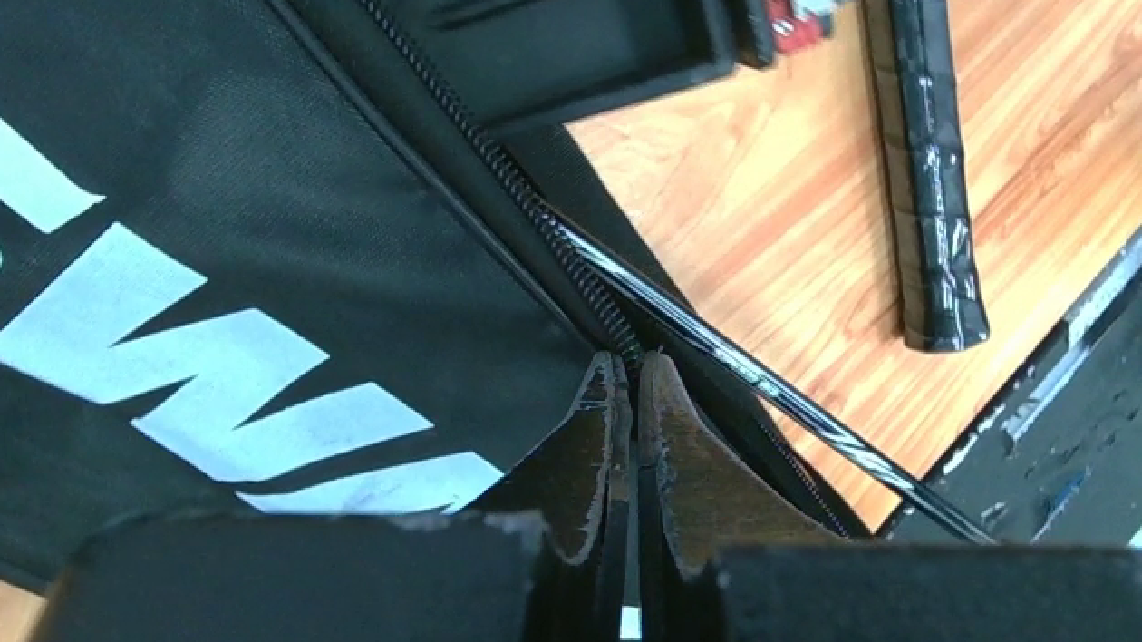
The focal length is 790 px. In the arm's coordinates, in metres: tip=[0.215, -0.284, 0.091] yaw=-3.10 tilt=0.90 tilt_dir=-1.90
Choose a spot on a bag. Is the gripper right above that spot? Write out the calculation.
Bag: at (131, 107)
Spot straight below the gripper: (547, 331)
Gap right in the picture ≈ -0.089 m
Gap up in the picture ≈ 0.051 m
Picture right, in the arm's axes = (cos(yaw), sin(yaw)) = (cos(-3.10), sin(-3.10)) = (-0.999, -0.042)
Picture up, in the arm's axes = (-sin(yaw), cos(yaw)) = (0.042, -0.999)
Move = gap right * picture right + gap up * picture up = -0.089 * (-0.999, -0.042) + 0.051 * (0.042, -0.999) = (0.091, -0.047) m
Goal = tip + move = (0.215, -0.284) + (0.091, -0.047) = (0.306, -0.331) m
Length of the move = sqrt(0.091^2 + (-0.047)^2) = 0.102 m
Lined up (within 0.02 m)? 0.102 >= 0.02, so no
